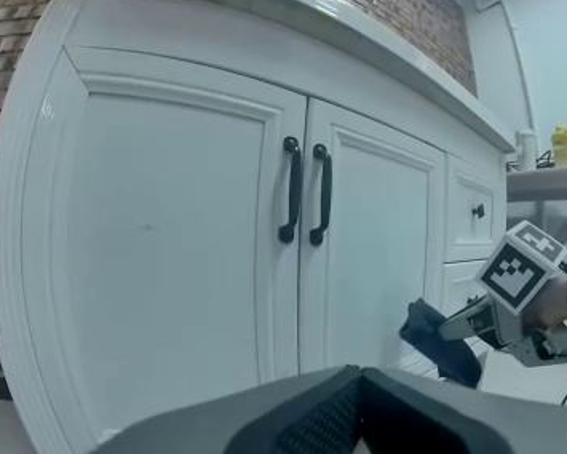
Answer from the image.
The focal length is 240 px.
Verify: the surface at (401, 50) has smaller depth from the camera than the cabinet at (168, 258). True or false?
=> False.
how far between the surface at (401, 50) and the cabinet at (168, 258)
=> 42.7 cm.
What depth would a depth sensor at the camera report for the surface at (532, 111)?
=> 91.3 cm.
Say the depth of the surface at (539, 310).
=> 15.0 cm.
I need to know if the surface at (382, 382) is closer than 20 cm to the camera. True or false?
=> True.
In this picture, how far from the camera is the surface at (226, 167)?
=> 26.5 cm.
Tell me how far into the scene the surface at (342, 248) sits, measured from the camera.
=> 31.1 cm.
